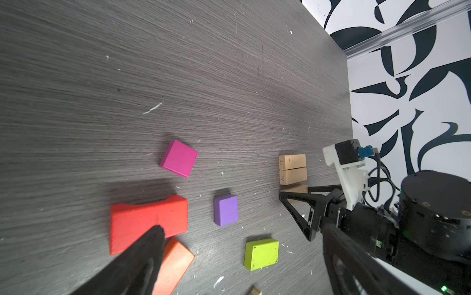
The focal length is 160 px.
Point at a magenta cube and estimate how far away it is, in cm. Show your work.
Position in the image: (179, 159)
Edge pixels: (165, 152), (193, 164)
Span in the image = √((193 − 165)² + (164 − 152)²) = 30 px
Physical span ≈ 3.2 cm
Distance from the camera = focal length × physical span ÷ span in the image = 160 × 3.2 ÷ 30 = 17.1 cm
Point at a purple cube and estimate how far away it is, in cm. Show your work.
Position in the image: (226, 209)
Edge pixels: (214, 210), (237, 209)
Span in the image = √((237 − 214)² + (210 − 209)²) = 23 px
Physical span ≈ 3.1 cm
Distance from the camera = focal length × physical span ÷ span in the image = 160 × 3.1 ÷ 23 = 21.6 cm
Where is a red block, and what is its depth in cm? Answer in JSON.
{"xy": [133, 218], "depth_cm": 13.4}
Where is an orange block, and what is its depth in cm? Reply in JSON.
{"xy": [179, 257], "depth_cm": 16.8}
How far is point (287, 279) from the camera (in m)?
0.298
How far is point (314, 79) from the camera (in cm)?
44.5
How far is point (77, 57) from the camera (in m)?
0.143
